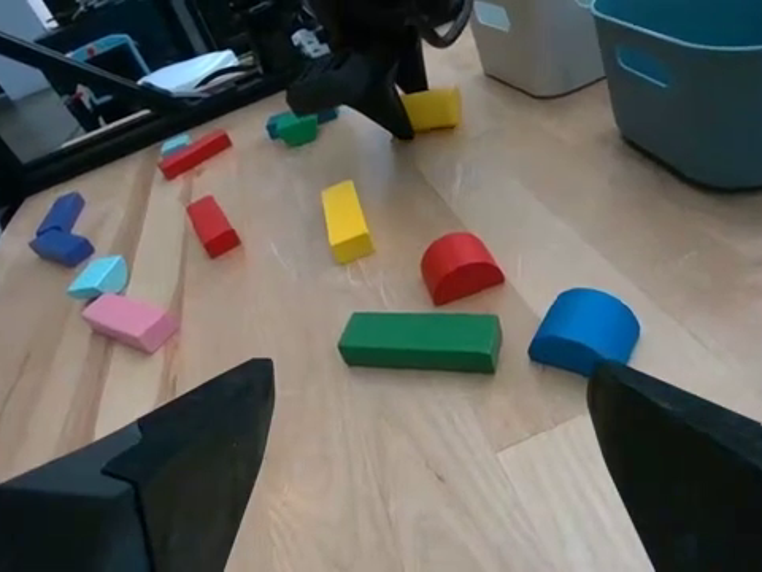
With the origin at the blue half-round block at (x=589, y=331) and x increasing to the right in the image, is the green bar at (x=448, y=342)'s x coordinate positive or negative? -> negative
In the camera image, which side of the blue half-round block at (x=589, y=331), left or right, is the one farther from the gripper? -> right
